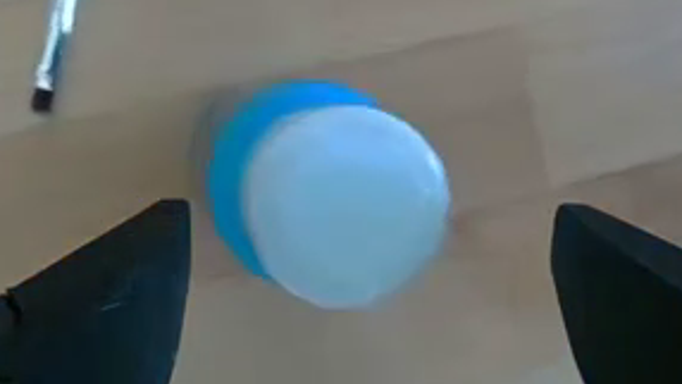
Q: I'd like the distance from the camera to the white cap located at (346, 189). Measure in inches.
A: Around 4.0 inches.
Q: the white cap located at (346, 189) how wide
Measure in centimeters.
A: Around 2.7 centimeters.
